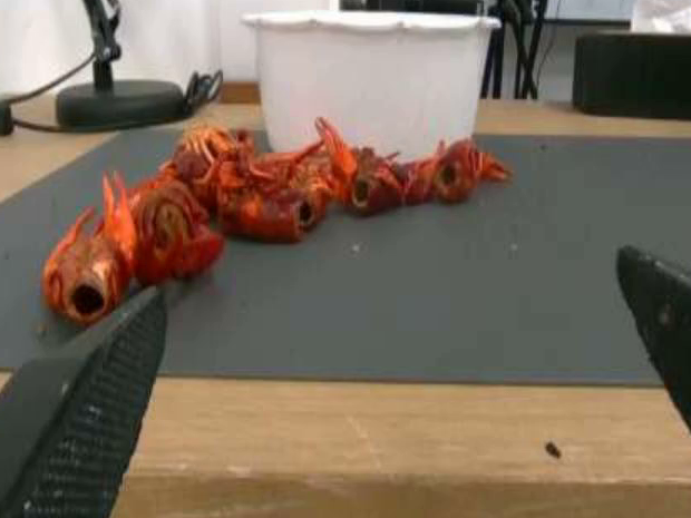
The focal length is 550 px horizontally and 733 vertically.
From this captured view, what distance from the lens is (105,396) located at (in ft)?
0.305

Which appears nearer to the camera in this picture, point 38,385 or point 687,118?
point 38,385

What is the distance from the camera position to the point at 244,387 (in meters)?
0.203

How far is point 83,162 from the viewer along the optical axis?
46.5 cm

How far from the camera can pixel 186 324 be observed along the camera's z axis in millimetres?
238

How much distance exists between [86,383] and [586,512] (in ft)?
0.484

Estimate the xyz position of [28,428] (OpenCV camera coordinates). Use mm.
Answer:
(-45, 18, 77)

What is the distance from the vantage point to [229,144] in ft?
1.338

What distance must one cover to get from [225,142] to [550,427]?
0.289 m

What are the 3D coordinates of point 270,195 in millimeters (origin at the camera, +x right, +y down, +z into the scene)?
(-44, -27, 316)

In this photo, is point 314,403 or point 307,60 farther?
point 307,60

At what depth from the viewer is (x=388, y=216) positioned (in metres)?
0.354

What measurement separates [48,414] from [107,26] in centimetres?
61.2

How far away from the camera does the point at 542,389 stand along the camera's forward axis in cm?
20.3

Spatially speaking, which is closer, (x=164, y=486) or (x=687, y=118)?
(x=164, y=486)

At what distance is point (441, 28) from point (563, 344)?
22.4 centimetres

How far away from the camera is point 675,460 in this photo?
0.174 meters

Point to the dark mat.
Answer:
(498, 280)

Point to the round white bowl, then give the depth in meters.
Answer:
(371, 79), 0.395 meters
